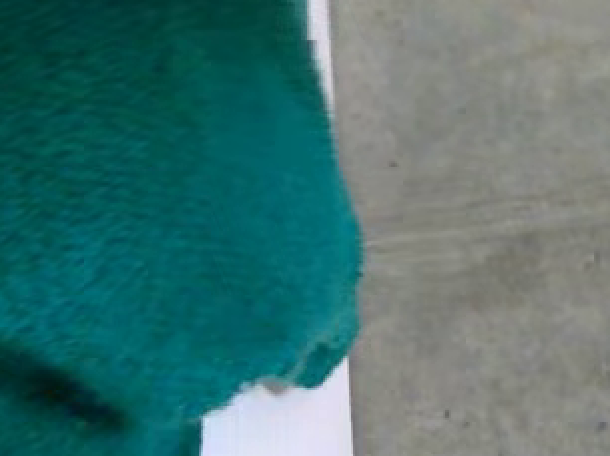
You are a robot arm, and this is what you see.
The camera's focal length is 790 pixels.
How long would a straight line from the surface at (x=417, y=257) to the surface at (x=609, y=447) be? 149mm.
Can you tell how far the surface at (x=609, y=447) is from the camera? 429mm.
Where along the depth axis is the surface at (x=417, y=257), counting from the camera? 494mm.
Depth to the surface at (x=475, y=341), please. 468mm.
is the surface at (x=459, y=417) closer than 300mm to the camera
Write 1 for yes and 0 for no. 0
